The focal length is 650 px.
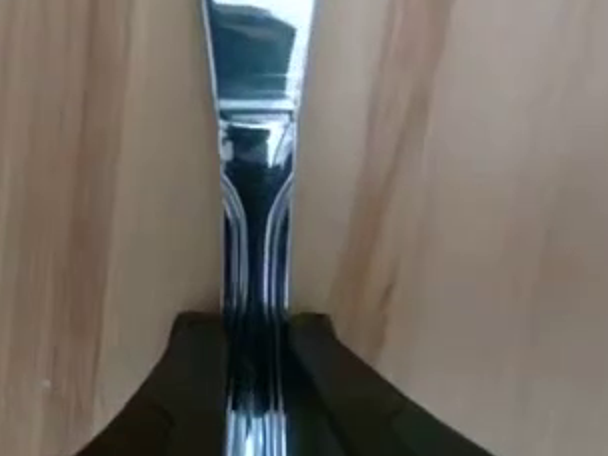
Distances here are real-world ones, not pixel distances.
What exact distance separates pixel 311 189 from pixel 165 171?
2.2cm

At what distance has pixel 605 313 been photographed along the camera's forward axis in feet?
0.355

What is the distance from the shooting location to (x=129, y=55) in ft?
0.288

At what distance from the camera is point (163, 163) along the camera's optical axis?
3.63 inches

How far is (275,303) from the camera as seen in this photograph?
0.099 m

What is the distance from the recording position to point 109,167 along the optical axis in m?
0.091

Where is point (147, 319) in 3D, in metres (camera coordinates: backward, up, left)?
(-0.097, -0.014, 0.024)

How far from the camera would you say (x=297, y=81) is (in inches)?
3.65

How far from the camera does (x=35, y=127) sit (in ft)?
0.287

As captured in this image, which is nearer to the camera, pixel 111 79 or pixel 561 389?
pixel 111 79

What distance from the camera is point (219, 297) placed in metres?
0.098

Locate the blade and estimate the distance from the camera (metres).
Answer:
(253,297), 0.099 metres

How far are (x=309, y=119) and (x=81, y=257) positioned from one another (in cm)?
3.9

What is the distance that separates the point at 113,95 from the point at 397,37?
4.1 cm

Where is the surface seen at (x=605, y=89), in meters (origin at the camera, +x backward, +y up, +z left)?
(-0.099, 0.020, -0.042)
